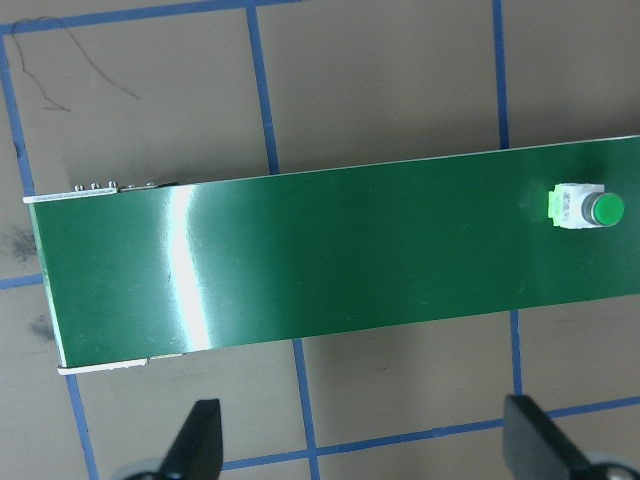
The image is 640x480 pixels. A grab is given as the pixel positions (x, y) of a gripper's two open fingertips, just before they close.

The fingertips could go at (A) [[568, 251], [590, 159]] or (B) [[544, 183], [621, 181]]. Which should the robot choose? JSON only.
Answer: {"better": "A", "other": "slips"}

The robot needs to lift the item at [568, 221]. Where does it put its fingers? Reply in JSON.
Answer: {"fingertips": [[574, 240], [587, 171]]}

